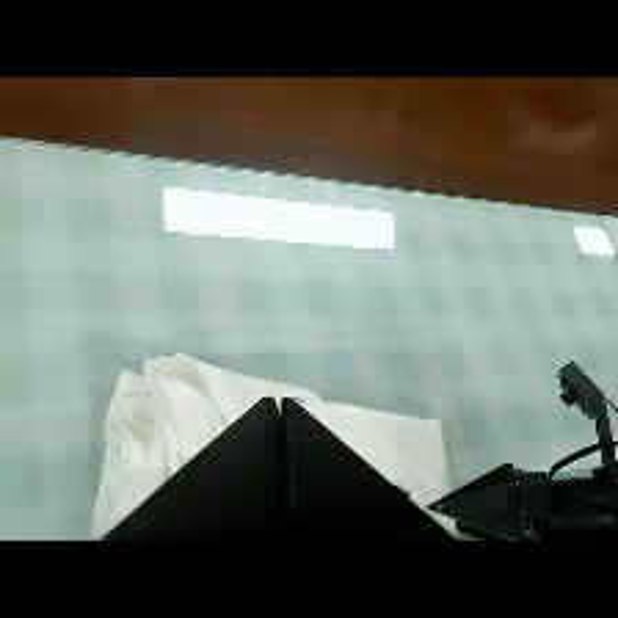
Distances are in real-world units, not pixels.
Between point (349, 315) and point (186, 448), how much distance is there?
234mm

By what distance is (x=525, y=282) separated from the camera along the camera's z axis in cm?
85.7

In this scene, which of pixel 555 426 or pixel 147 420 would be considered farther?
pixel 555 426

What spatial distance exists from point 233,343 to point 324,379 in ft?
0.321

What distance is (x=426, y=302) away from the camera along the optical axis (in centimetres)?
75.7

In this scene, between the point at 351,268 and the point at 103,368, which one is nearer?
the point at 103,368

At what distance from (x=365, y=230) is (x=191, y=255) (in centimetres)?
22.5

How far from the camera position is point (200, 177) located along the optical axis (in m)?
0.687

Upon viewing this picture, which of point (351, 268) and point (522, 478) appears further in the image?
point (351, 268)

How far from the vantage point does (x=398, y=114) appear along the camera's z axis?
2.295 ft

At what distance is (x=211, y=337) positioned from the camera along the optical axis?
1.993ft

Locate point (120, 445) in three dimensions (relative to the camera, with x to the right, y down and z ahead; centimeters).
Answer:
(-13.4, 10.0, 52.7)

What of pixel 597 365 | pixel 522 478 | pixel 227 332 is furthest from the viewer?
pixel 597 365

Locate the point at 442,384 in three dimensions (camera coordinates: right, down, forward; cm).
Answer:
(16.6, 7.0, 71.2)

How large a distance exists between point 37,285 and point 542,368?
1.894ft

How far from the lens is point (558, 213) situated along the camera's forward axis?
0.966 metres

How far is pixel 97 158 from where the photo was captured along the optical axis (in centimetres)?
64.0

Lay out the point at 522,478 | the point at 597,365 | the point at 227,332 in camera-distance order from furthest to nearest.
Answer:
the point at 597,365
the point at 227,332
the point at 522,478

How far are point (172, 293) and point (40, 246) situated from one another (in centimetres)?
12.1

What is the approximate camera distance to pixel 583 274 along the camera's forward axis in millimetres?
925

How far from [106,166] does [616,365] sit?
0.680m

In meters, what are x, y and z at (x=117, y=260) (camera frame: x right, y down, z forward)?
(-0.154, -0.053, 0.598)

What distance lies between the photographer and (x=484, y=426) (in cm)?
71.4
